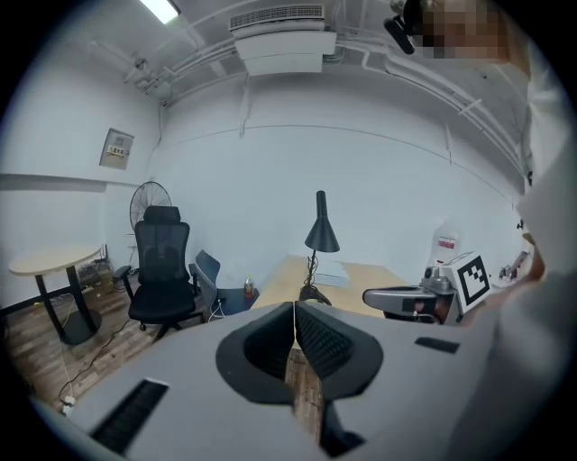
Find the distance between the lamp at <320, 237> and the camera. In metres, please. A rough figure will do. 0.5
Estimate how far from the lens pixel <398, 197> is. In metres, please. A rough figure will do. 1.2
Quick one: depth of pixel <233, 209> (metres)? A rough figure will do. 1.4
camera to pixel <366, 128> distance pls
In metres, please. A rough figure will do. 1.1
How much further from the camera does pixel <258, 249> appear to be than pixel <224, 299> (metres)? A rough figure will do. 0.5
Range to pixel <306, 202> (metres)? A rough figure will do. 1.3
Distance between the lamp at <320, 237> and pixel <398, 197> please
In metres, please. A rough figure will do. 1.2
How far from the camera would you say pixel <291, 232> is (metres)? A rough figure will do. 1.4
